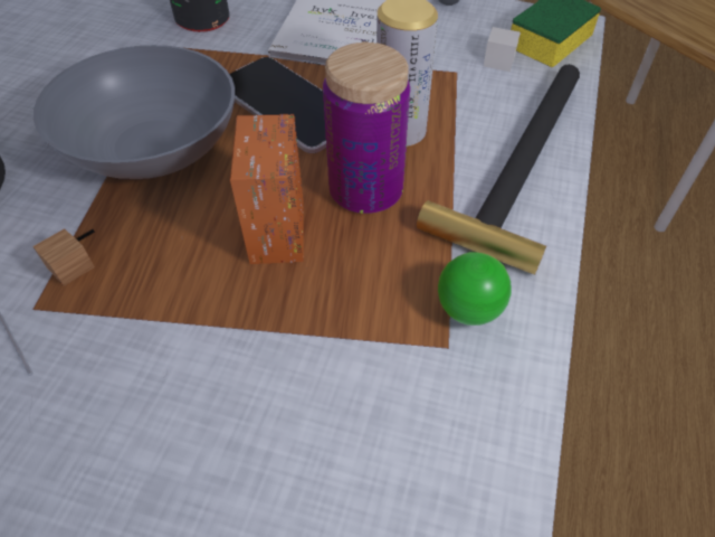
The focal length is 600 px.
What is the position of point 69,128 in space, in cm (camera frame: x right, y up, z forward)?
(-26.8, 13.1, 57.9)

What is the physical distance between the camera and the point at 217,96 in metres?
0.60

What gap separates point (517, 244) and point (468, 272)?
0.08 meters

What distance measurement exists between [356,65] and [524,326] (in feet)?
0.79

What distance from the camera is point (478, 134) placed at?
0.62 metres

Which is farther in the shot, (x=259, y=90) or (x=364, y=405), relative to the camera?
(x=259, y=90)

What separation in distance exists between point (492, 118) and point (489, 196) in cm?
14.6

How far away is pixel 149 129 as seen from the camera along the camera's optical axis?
612mm

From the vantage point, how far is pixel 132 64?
0.62 meters

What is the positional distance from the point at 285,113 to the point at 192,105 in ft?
0.31

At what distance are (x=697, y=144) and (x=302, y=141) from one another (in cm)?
153.0

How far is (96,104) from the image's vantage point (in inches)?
23.90

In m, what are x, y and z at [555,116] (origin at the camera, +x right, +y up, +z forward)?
(0.205, 0.156, 0.602)

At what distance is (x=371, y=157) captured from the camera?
48.6 centimetres

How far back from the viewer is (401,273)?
1.649 ft

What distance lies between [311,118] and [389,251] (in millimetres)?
187

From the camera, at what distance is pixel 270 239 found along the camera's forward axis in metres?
0.49

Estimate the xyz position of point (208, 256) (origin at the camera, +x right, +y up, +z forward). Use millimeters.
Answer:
(-126, 10, 515)

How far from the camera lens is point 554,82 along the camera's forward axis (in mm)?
635
